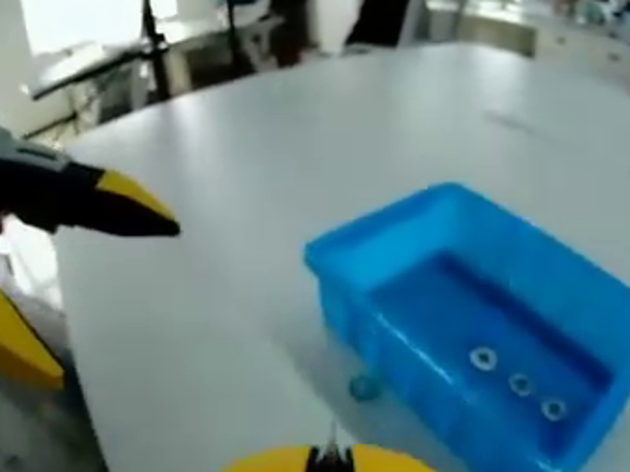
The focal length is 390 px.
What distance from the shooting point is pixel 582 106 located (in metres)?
0.578

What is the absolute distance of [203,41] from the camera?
1.857m

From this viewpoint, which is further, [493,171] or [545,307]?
[493,171]

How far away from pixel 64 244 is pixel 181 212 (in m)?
0.125

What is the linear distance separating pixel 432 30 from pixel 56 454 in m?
1.895

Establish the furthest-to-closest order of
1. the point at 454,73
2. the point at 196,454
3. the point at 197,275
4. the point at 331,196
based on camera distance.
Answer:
1. the point at 454,73
2. the point at 331,196
3. the point at 197,275
4. the point at 196,454

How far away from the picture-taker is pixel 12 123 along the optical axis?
10.041 feet

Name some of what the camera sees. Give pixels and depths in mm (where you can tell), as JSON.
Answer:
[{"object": "desk", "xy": [210, 240], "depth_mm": 311}, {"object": "blue container", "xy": [549, 251], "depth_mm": 199}, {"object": "loose washer", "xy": [365, 385], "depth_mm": 194}, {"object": "tweezers", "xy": [329, 441]}]

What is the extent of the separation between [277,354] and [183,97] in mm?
629

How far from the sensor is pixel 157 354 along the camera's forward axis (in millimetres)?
221

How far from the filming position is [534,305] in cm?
21.5

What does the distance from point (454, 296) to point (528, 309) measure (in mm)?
49

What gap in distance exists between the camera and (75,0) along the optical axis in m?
2.814

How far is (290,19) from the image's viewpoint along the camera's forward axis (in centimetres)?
226.8

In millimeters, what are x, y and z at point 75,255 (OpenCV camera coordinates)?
(-217, 16, 311)

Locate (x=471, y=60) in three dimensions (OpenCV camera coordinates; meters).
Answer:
(0.377, -0.433, 0.844)

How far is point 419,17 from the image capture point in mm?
1458

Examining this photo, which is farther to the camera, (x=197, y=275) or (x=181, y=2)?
(x=181, y=2)
